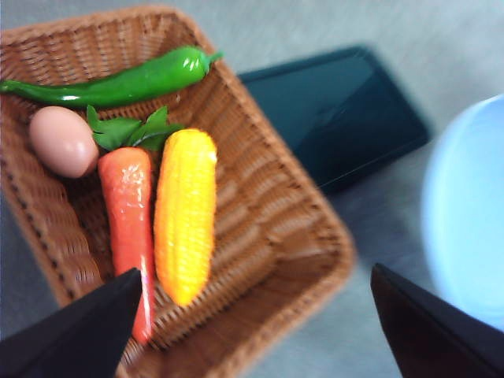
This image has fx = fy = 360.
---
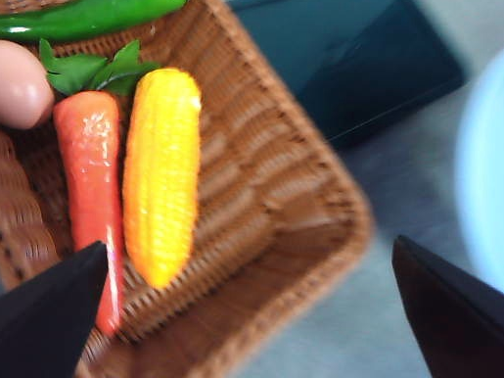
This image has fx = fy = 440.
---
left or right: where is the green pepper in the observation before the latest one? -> Left.
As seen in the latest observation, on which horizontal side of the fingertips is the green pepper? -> Left.
